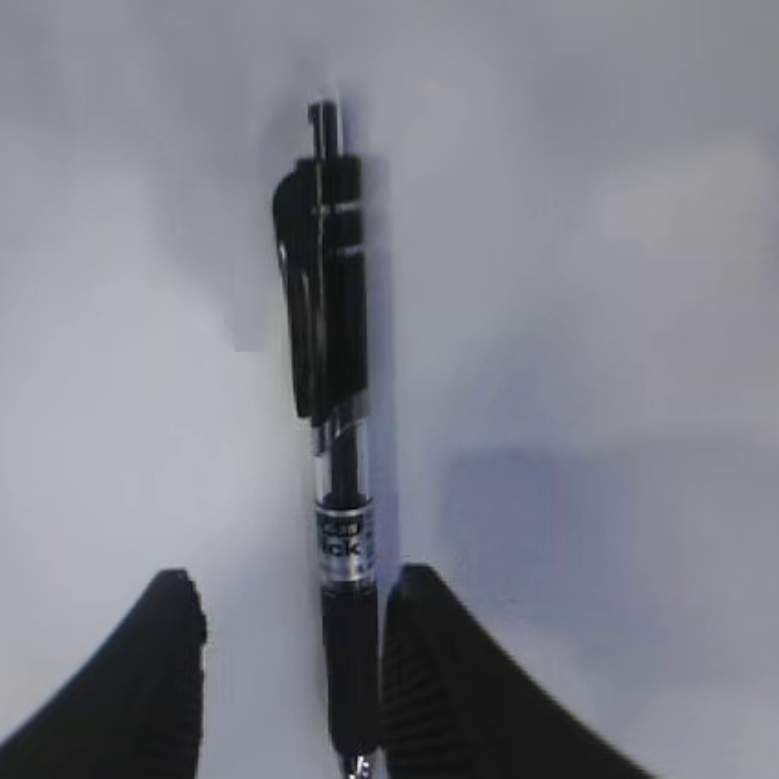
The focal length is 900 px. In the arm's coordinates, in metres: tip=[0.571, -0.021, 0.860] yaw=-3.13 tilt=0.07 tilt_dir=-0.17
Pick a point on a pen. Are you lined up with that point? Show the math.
Pen: at (334, 422)
Going straight down, the gripper lands at: (302, 427)
Offset right in the picture ≈ 0.006 m
Offset up in the picture ≈ 0.002 m
Picture right, in the arm's axes = (cos(yaw), sin(yaw)) = (cos(-3.13), sin(-3.13)) = (-1.000, -0.012)
Picture up, in the arm's axes = (-sin(yaw), cos(yaw)) = (0.012, -1.000)
Move = offset right · picture right + offset up · picture up = 0.006 · (-1.000, -0.012) + 0.002 · (0.012, -1.000) = (-0.006, -0.002) m
Goal = tip + move = (0.571, -0.021) + (-0.006, -0.002) = (0.565, -0.023) m
Length of the move = √((-0.006)² + (-0.002)²) = 0.006 m
Lined up (within 0.02 m)? 0.006 < 0.02, so yes
